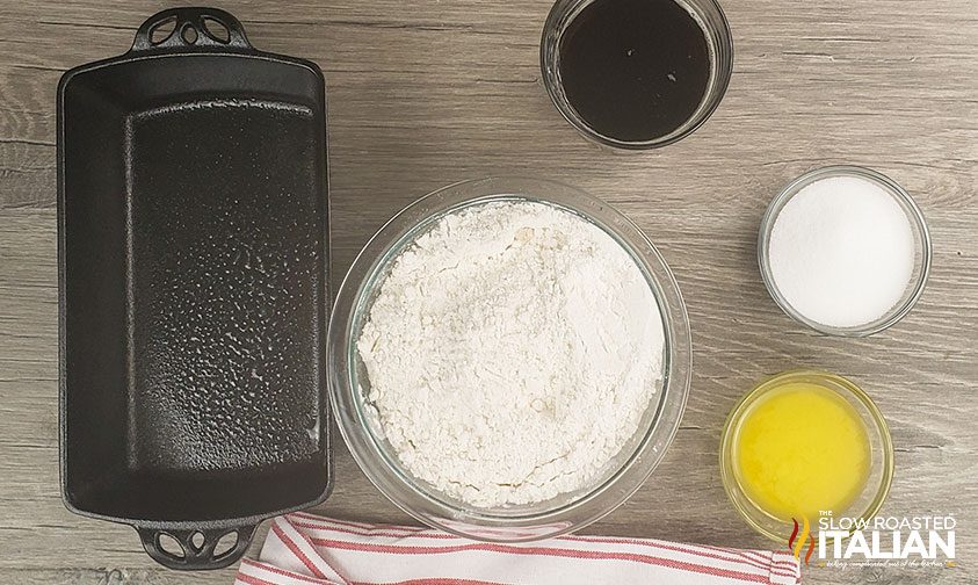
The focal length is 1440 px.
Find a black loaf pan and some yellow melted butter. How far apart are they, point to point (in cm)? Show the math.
Black loaf pan: at (193, 287), depth ~ 82.6 cm
Yellow melted butter: at (802, 452), depth ~ 81.4 cm
Offset across the image ~ 35.8 cm
Depth offset = 82.6 - 81.4 = 1.2 cm
Straight-line distance = sqrt(offset across the image**2 + depth offset**2) = sqrt(35.8**2 + 1.2**2) = 35.8 cm
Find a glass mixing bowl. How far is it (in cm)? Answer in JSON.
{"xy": [506, 515], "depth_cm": 76.8}
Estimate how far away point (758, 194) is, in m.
0.83
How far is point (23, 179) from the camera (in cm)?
82.8
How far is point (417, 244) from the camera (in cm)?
76.1
